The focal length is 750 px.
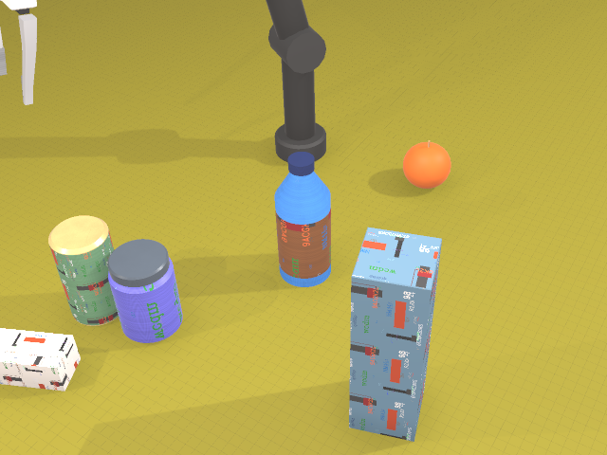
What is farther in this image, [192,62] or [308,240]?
[192,62]

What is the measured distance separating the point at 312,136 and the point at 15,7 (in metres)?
0.465

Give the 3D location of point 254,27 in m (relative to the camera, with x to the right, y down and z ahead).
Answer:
(-0.097, -0.396, 1.493)

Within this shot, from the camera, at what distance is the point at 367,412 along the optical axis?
0.749m

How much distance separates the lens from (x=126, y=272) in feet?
2.649

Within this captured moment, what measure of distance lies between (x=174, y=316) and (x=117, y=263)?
93mm

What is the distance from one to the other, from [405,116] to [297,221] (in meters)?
0.439

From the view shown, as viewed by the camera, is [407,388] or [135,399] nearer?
[407,388]

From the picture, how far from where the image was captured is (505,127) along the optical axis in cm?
119.3

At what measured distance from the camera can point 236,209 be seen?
1055 mm

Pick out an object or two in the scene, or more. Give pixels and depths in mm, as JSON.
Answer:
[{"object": "bottle", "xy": [303, 224], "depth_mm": 866}, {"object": "jar", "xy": [144, 290], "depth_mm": 812}, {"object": "box", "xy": [391, 330], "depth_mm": 663}, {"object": "can", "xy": [84, 267], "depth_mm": 829}]

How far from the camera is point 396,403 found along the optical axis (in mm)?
726

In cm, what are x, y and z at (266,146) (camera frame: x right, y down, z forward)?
(-5.8, -12.6, 117.2)

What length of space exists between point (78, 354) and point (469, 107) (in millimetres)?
742

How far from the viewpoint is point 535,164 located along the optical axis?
1.114 m

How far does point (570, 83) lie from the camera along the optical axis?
1.290 meters

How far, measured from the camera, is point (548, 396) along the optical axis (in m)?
0.796
